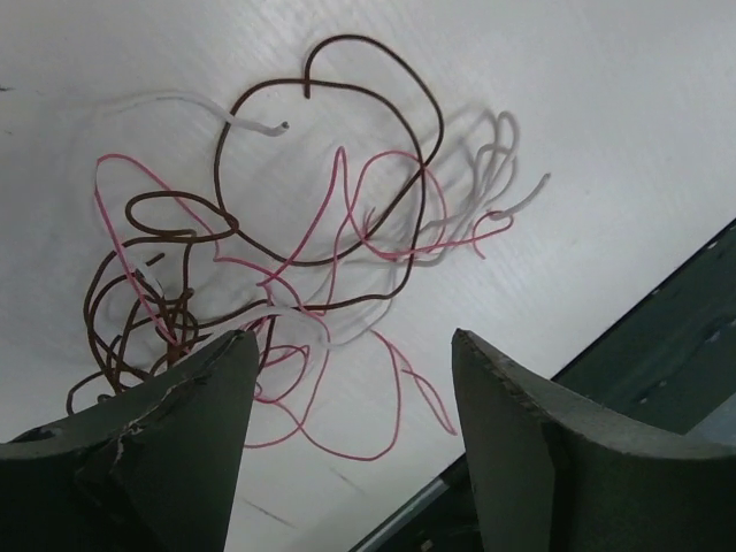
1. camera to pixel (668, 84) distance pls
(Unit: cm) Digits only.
22.8
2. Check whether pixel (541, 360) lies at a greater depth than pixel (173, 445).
Yes
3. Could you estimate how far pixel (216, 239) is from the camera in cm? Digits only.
19.6
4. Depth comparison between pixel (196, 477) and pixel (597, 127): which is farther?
pixel (597, 127)
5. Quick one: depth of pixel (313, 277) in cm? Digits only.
21.5
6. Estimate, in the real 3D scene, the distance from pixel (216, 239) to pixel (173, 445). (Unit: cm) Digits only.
12.3
